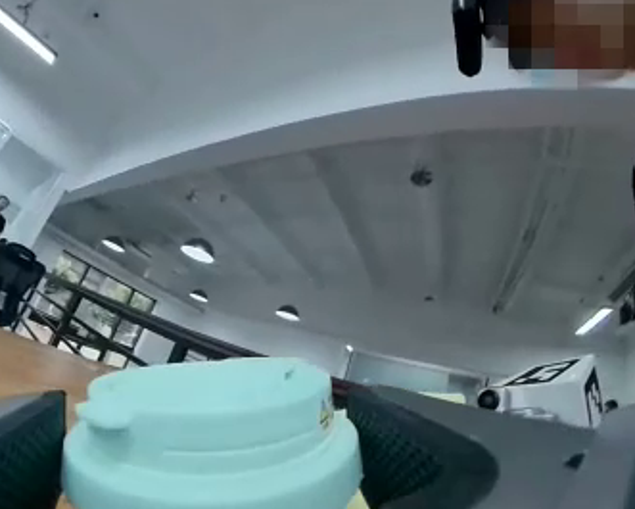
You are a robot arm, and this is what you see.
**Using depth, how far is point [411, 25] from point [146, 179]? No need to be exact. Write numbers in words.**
two hundred forty centimetres

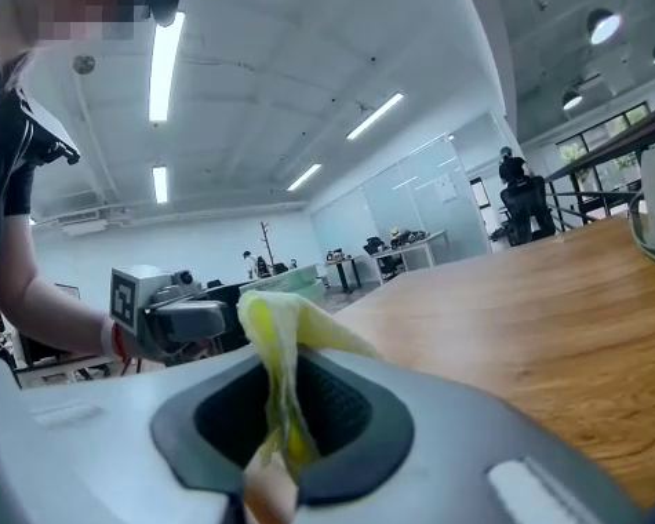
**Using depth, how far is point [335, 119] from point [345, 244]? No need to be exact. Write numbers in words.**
three hundred twelve centimetres

